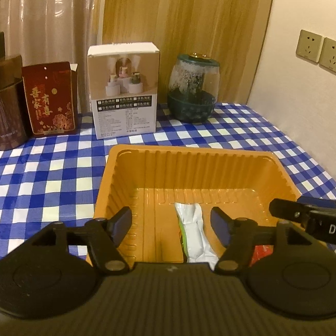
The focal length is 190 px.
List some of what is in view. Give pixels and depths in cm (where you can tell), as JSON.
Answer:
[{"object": "orange ribbed tray", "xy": [193, 165], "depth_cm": 29.3}, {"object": "red packet", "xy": [262, 252]}, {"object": "red gift box", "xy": [49, 99], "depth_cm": 32.0}, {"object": "brown tin", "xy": [1, 103]}, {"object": "white carton", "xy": [124, 93], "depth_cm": 34.3}]

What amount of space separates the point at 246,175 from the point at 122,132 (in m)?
0.266

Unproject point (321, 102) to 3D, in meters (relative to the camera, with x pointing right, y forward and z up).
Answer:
(0.410, 0.373, 0.173)

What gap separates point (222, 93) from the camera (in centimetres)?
58.9

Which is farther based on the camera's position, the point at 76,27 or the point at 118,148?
the point at 76,27

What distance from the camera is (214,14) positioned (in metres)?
0.393

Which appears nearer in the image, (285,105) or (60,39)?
(285,105)

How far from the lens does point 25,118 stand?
0.334 metres

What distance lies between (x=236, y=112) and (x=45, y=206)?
0.575 metres

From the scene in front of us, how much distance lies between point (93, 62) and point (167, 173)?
23.5 centimetres

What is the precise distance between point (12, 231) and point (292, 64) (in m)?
0.754

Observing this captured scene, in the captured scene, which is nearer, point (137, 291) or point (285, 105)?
point (137, 291)

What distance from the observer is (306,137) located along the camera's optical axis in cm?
44.4

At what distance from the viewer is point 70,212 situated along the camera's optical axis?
25.1 centimetres

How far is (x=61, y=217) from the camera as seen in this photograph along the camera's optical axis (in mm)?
241

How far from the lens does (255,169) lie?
0.304 metres

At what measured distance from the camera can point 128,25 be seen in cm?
35.9

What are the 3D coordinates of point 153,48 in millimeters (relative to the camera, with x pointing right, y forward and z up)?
(-29, 319, 230)
